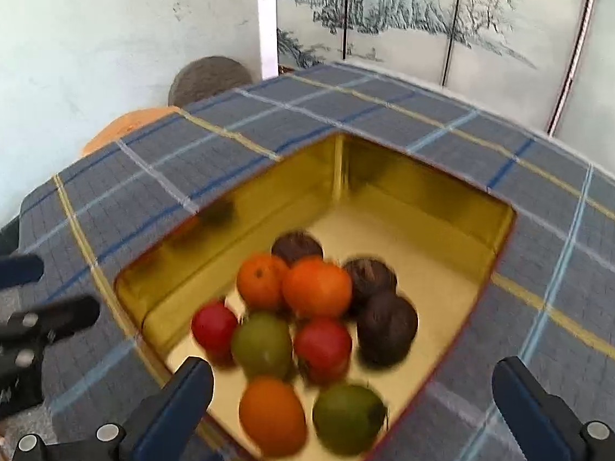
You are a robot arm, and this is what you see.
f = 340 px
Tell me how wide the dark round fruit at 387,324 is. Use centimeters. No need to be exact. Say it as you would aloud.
three centimetres
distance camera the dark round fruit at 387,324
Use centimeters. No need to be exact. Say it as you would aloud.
eighteen centimetres
